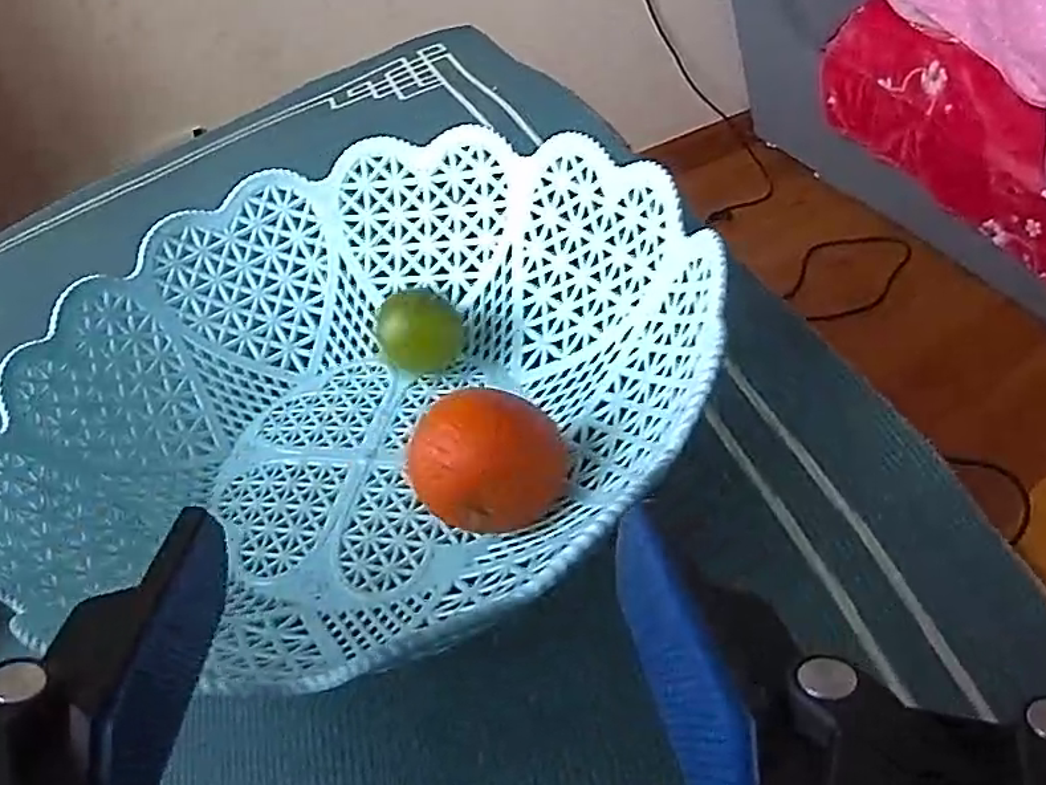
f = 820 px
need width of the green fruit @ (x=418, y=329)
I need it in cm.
Just about 2.7 centimetres.
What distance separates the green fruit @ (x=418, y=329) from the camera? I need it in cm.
It's about 25.0 centimetres away.
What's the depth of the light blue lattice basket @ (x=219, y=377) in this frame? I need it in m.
The depth is 0.286 metres.
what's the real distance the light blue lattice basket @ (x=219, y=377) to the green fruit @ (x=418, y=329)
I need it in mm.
Approximately 82 millimetres.
